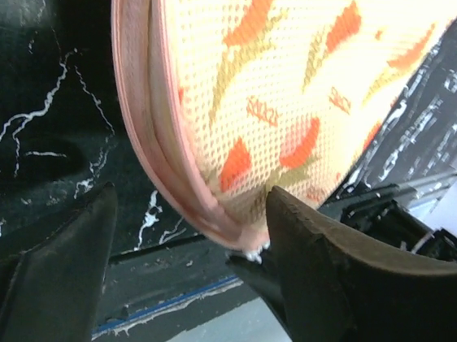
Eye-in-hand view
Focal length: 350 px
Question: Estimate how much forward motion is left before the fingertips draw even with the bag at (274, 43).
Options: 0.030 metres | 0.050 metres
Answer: 0.030 metres

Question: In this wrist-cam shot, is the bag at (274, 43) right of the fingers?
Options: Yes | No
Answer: Yes

